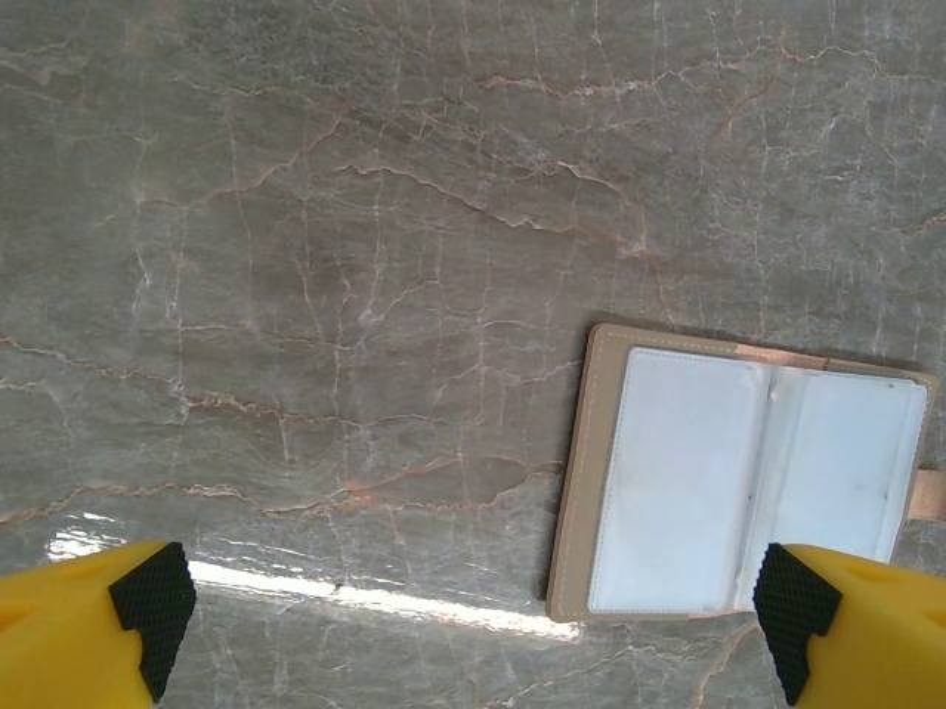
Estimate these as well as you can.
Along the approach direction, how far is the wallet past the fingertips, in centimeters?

10.4 cm

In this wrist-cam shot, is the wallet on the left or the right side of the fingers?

Right

